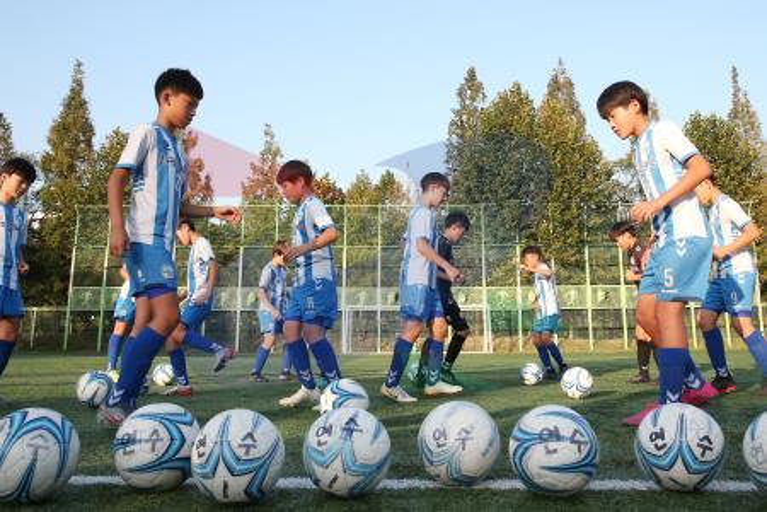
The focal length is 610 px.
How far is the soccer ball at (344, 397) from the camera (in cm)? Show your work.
Edges: (319, 400), (369, 396)
Physical size ≈ 38.6 cm
Size in the image = √((369 − 319)² + (400 − 396)²) = 50 px
Distance = focal length × physical size / size in the image = 610 × 38.6 / 50 = 470.9 cm
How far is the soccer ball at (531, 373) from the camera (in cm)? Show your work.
Edges: (519, 373), (543, 373)
Physical size ≈ 30.5 cm
Size in the image = 543 − 519 = 24 px
Distance = focal length × physical size / size in the image = 610 × 30.5 / 24 = 775.2 cm
